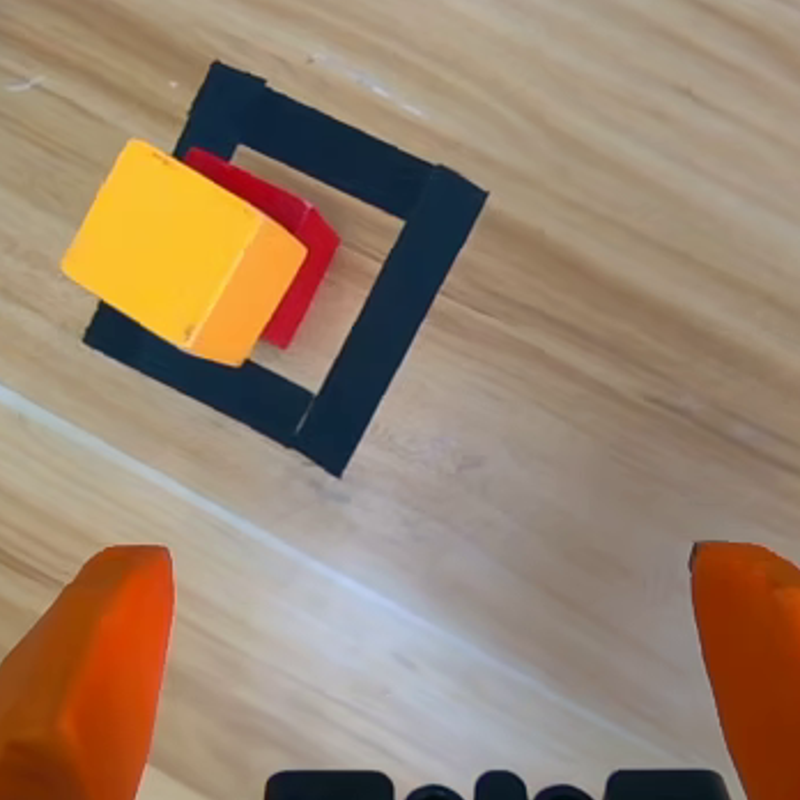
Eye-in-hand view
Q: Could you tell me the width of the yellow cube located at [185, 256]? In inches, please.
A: roughly 2.1 inches
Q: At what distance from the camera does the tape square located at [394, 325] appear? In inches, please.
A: Approximately 11.5 inches.
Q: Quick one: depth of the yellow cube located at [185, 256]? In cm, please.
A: I'd estimate 22.1 centimetres.
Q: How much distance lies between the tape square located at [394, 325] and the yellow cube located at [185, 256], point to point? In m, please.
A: Around 0.086 metres, point to point.
